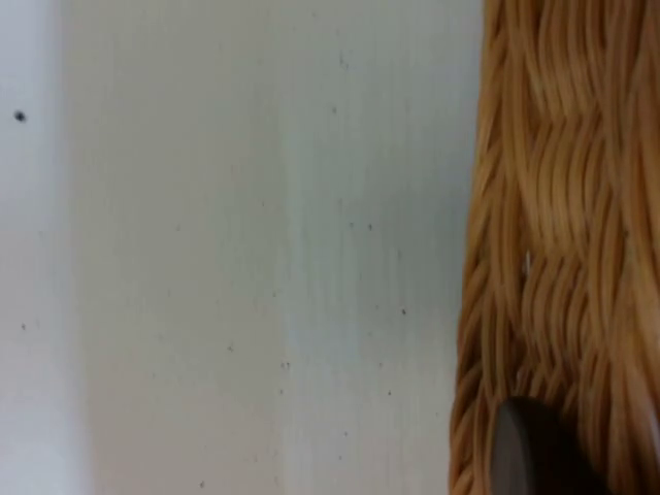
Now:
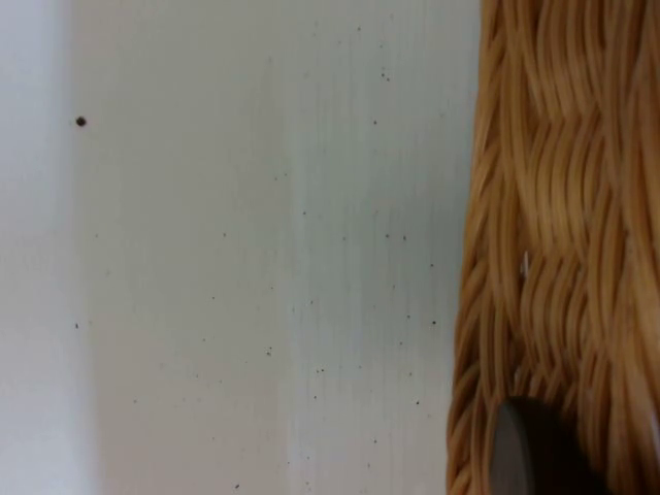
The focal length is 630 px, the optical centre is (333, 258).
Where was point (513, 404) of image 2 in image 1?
on the gripper
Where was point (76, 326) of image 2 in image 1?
[24, 327]
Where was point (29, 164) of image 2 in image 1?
out of view
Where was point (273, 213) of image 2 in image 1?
[230, 204]
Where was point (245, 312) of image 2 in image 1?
[204, 307]
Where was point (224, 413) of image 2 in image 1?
[186, 411]
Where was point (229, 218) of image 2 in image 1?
[183, 210]
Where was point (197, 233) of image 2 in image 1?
[149, 227]
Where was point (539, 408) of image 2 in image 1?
on the gripper
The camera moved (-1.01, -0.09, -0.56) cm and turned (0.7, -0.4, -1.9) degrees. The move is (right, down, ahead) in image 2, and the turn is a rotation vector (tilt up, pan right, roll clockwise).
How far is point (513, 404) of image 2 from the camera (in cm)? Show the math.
Match in image 1: it moves with the camera, so can't triangulate
Depth ≈ 11.1 cm
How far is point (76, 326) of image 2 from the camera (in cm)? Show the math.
Match in image 1: (24, 327)
Lens distortion: small
With the camera's turn undone = (24, 327) rotated by (-0.7, 0.4, 1.9) degrees = (27, 324)
Shift in x = 27 − 76 = -49 px
Pixels from centre = 27 − 333 = -306 px
Depth = (focal length × move right − pixels from centre × move ahead) ÷ shift = (630 × (-1.01) − (-306) × (-0.56)) ÷ (-49) = (-636.3 − 171.36) ÷ (-49) = -807.66 ÷ (-49) = 16.5 cm
